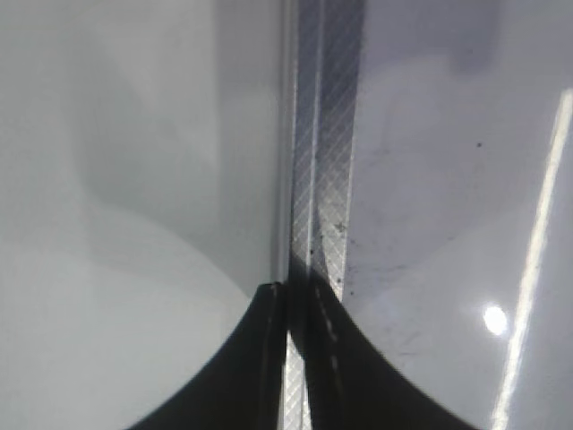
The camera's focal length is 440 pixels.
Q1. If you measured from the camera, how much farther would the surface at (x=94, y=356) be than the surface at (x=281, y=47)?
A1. The surface at (x=94, y=356) sits 2.4 centimeters further back.

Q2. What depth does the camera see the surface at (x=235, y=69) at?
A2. Close to 11.1 centimeters.

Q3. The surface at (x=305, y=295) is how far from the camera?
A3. Its depth is about 11.4 centimeters.

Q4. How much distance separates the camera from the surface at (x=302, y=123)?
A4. Roughly 11.2 centimeters from the viewpoint.

